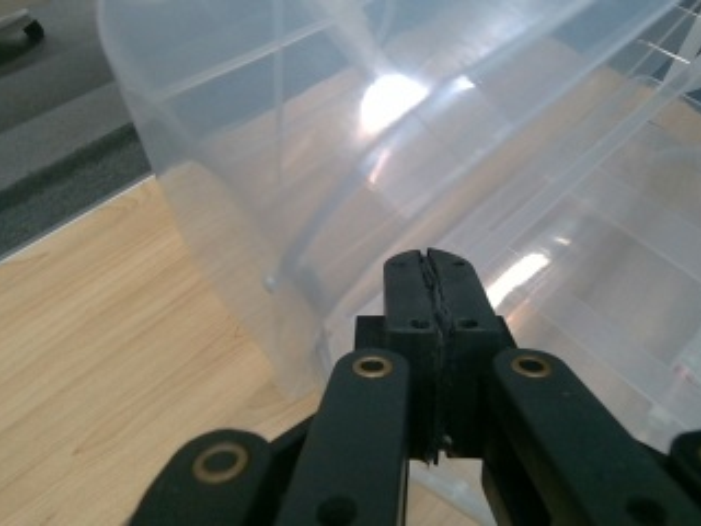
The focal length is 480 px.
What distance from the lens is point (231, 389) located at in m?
0.342

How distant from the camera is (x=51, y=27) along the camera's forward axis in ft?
4.983

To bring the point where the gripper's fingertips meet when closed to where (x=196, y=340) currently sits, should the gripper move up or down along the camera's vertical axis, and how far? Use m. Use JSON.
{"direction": "down", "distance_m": 0.051}

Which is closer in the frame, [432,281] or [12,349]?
[432,281]

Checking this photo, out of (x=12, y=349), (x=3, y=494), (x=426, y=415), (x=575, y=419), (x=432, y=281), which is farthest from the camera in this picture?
(x=12, y=349)

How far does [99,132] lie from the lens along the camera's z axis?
1.267 metres

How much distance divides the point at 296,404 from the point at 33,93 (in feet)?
4.721

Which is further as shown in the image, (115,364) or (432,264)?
(115,364)

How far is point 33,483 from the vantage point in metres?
0.310

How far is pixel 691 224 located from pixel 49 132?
4.667ft

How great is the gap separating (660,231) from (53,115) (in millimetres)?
1442

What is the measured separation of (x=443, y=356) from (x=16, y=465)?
1.143ft

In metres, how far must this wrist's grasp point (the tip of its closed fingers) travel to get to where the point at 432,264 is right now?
0.010

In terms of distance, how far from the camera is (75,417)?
13.08 inches

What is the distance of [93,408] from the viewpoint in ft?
1.101

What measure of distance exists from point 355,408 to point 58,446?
1.110ft

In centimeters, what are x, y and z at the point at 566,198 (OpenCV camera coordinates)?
(19.8, -5.9, 42.4)

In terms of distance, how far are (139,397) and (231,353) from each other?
0.223 feet

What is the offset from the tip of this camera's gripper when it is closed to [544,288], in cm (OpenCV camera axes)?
(14.1, 1.3, 26.2)

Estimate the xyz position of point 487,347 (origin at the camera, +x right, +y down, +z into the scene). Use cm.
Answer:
(2.3, 1.4, 8.0)

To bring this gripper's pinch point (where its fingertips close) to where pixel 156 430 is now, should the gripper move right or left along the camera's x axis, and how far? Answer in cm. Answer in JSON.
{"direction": "left", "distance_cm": 14.6}

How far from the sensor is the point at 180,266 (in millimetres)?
397

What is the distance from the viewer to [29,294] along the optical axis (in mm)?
385

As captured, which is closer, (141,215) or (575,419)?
(575,419)

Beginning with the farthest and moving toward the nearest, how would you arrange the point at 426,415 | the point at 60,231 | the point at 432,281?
the point at 60,231
the point at 432,281
the point at 426,415

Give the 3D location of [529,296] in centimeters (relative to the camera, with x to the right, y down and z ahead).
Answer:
(14.2, 2.7, 37.0)

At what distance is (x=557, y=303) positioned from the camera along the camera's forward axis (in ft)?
1.206
